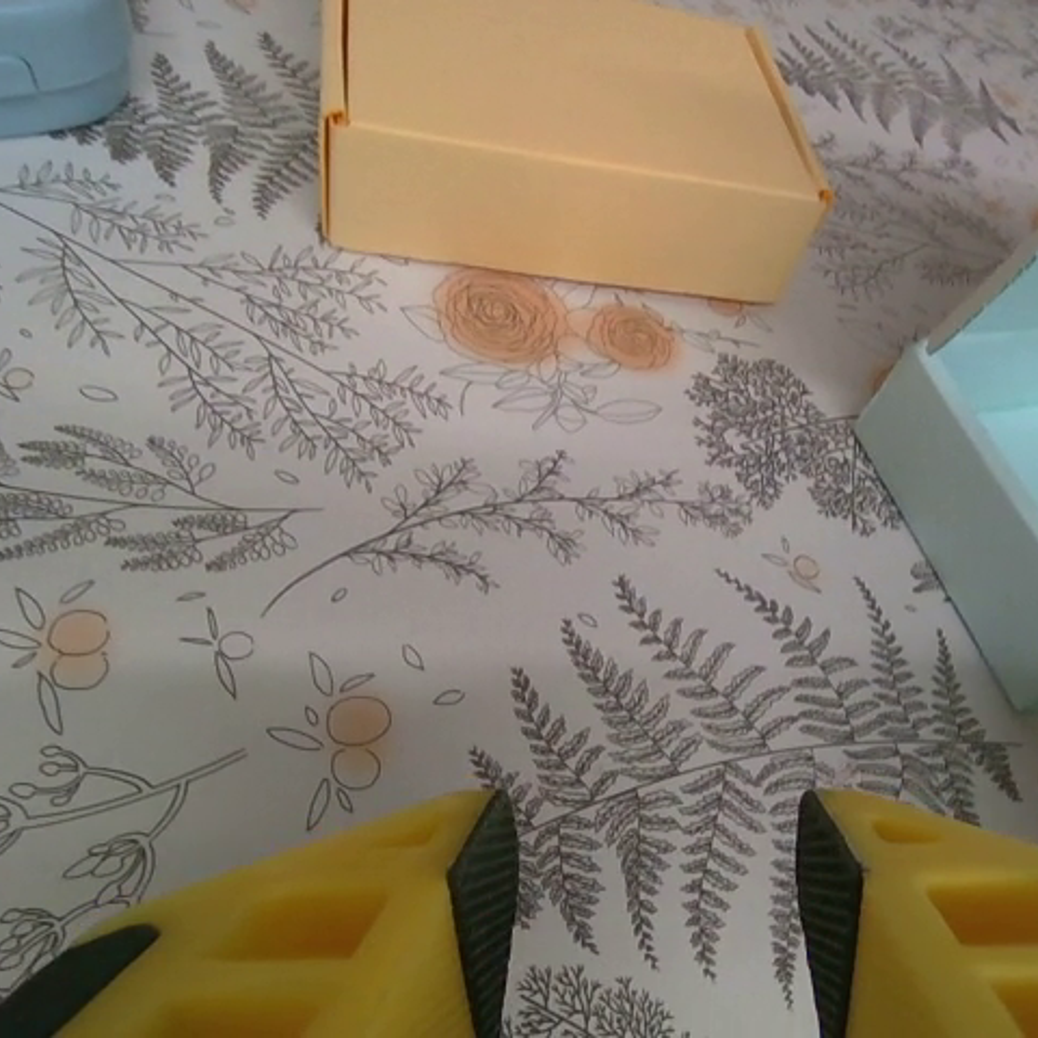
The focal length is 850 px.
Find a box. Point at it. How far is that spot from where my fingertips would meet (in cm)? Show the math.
Where the fingertips would meet: at (657, 828), depth ≈ 9.4 cm
Box: at (613, 141), depth ≈ 24.3 cm
Forward = object depth - fingertip depth = 24.3 - 9.4 = 14.9 cm
Right of the fingertips ≈ -1.0 cm
Down from the fingertips ≈ -14.4 cm
Straight-line distance = √(forward² + right² + down²) = √(14.9² + (-1.0)² + (-14.4)²) = 20.7 cm
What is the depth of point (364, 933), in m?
0.071
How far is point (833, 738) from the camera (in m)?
0.212
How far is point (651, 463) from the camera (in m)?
0.240
